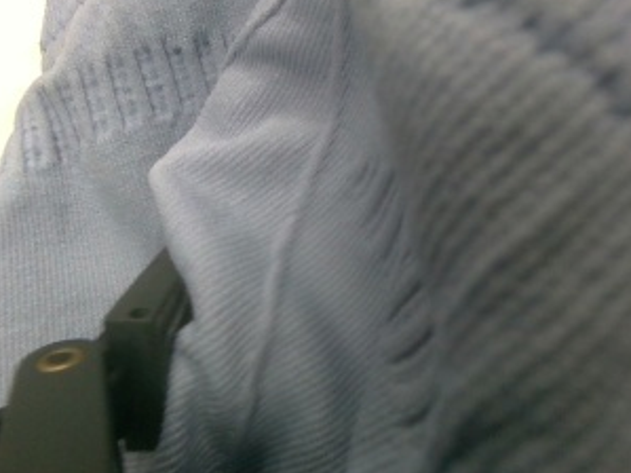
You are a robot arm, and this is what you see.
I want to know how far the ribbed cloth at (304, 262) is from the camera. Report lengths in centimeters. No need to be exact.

8 centimeters

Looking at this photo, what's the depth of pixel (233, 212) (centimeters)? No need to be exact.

9 centimeters

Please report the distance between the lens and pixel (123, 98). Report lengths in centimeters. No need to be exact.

10 centimeters

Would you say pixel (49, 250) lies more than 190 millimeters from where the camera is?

No

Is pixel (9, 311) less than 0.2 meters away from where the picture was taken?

Yes

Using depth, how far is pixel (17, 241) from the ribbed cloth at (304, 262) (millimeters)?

60 millimeters

